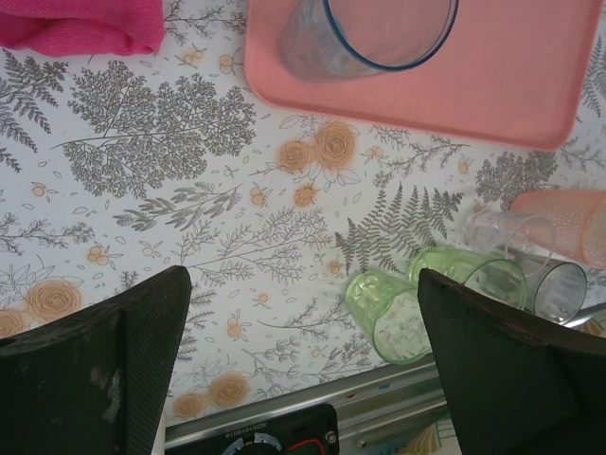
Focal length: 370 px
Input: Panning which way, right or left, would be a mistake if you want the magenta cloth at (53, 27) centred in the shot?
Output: Right
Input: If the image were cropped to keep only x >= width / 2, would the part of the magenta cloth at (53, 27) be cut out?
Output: Yes
